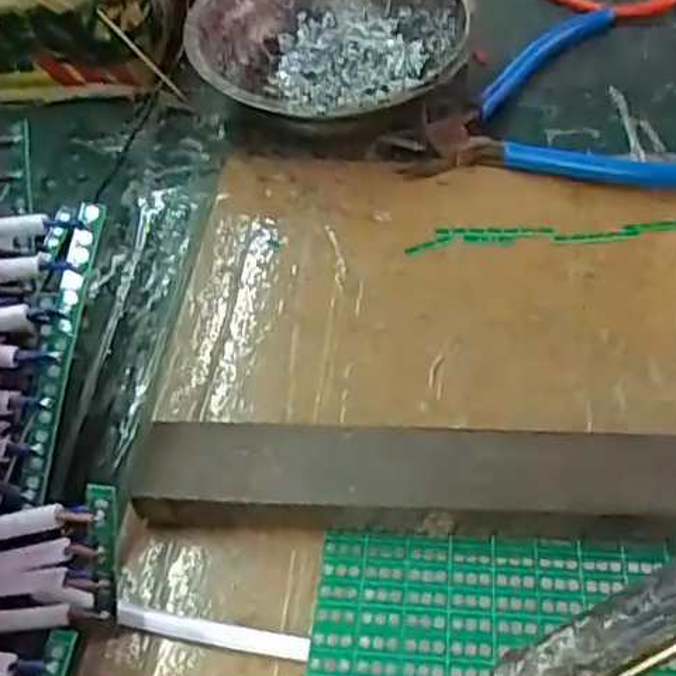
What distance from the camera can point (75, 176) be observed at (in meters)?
0.38

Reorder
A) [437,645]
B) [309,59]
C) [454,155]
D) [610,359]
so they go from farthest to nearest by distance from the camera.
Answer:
[309,59] > [454,155] > [610,359] > [437,645]

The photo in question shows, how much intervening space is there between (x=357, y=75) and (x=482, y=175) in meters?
0.09

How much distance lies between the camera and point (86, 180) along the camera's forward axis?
376mm

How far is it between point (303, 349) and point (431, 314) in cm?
5.0

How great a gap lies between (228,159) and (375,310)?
110mm

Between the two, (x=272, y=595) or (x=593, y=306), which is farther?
(x=593, y=306)

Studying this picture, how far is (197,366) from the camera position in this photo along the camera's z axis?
307mm

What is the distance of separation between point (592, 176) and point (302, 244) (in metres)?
0.12

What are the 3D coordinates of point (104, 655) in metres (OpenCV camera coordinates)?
(-0.067, 0.091, 0.248)

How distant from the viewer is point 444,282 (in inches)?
12.64

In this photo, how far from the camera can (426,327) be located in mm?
310

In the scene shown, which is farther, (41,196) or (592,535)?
(41,196)

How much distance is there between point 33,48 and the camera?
15.24 inches

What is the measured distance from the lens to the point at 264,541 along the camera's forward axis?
267 millimetres

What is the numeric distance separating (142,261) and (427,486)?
0.16 meters

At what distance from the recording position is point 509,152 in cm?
35.4

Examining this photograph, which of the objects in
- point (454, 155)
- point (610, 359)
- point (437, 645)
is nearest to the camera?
point (437, 645)

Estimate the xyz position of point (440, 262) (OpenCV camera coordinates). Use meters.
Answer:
(0.040, -0.030, 0.326)

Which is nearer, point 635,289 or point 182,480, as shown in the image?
point 182,480

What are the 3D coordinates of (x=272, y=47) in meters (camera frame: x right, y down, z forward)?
(-0.032, -0.143, 0.410)

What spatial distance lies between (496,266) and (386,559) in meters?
0.13

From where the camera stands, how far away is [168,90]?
40.1cm
